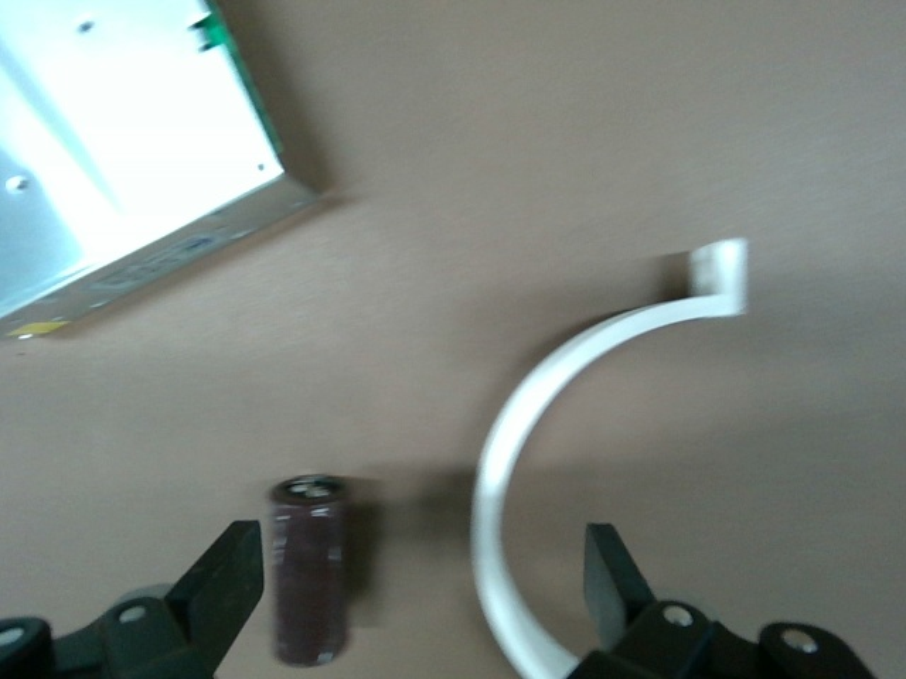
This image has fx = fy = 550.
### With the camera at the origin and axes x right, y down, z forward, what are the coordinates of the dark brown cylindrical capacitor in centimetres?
(-5.3, 5.6, 19.6)

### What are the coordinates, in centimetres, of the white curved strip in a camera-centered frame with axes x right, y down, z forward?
(2.7, 11.1, 19.7)

